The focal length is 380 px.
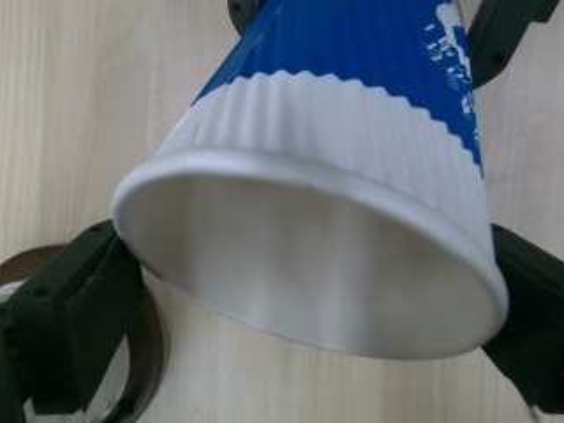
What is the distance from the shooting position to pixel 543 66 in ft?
0.606

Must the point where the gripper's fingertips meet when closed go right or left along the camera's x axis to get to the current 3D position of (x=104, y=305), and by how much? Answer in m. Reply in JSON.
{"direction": "left", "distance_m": 0.036}

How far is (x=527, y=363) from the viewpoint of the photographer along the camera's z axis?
0.069 metres

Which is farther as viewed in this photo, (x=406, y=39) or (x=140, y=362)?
(x=140, y=362)

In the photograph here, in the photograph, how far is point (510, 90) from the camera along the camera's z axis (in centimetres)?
18.5

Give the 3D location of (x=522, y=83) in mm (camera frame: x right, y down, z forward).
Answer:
(111, -59, 185)

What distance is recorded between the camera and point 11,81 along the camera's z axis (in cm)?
20.2

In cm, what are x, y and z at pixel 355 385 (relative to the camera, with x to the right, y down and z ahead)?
(3.5, 8.5, 18.9)

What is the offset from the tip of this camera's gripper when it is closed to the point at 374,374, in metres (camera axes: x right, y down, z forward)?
(0.043, 0.072, 0.075)

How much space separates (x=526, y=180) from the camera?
0.605 ft

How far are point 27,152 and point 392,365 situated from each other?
22.2 cm

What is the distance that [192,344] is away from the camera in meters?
0.194

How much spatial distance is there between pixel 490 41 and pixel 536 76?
124 mm

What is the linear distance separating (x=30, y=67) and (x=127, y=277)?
0.185 m

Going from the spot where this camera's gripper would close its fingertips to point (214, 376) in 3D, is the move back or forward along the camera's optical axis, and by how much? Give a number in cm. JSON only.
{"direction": "forward", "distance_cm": 8.0}

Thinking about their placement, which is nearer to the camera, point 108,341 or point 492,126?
point 108,341

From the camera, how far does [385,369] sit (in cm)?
18.8

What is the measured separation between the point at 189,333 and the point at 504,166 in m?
0.174

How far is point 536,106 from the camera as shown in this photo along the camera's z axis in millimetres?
185

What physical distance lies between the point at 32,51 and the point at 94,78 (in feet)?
0.134

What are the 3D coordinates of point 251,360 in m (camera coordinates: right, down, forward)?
(-0.016, 0.075, 0.193)

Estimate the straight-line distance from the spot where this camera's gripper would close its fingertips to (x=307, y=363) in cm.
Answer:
10.3

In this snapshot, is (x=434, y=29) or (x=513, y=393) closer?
(x=434, y=29)

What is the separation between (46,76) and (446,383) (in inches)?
10.23

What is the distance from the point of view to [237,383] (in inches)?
7.59
